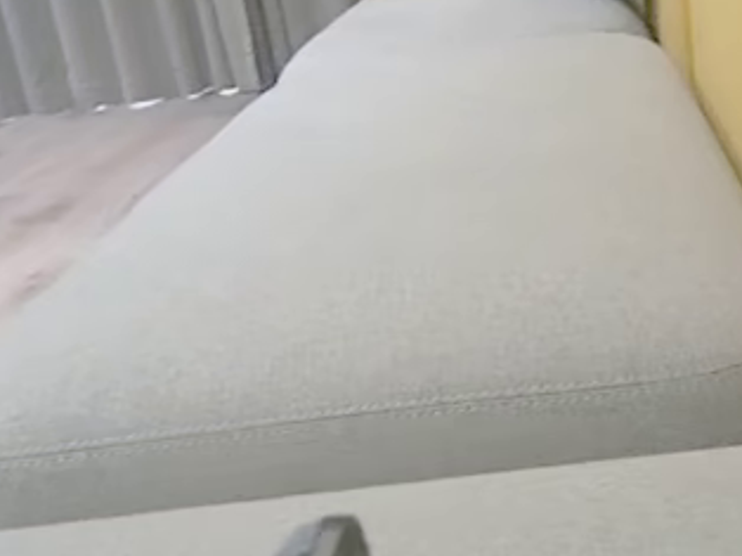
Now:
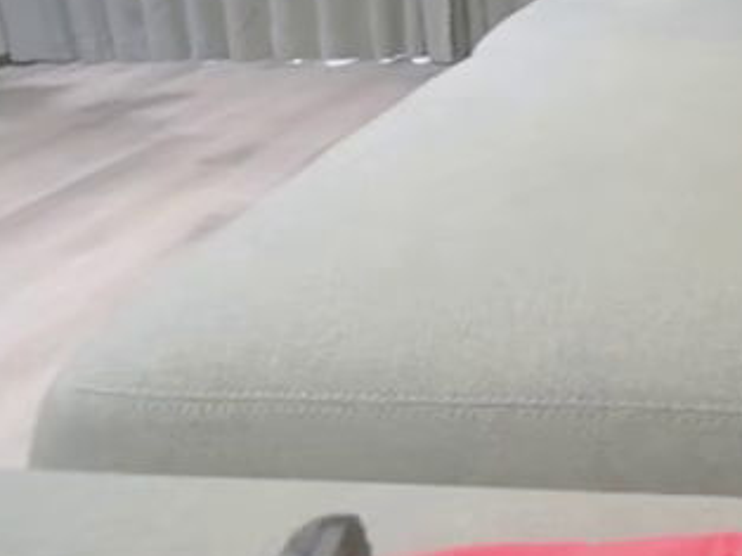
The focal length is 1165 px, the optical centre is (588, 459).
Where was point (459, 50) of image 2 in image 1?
[266, 78]
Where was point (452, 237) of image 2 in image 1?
[277, 264]
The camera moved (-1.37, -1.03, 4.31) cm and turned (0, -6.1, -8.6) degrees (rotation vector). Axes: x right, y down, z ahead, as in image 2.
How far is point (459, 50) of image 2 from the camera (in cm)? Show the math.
Same point in image 1: (266, 78)
Lens distortion: small
Without the rotation = (266, 78) rotated by (0, 6.1, 8.6) degrees = (454, 52)
Parallax in x = 454 - 459 = -5 px, too small to triangulate
Depth by eye ≈ 374.0 cm
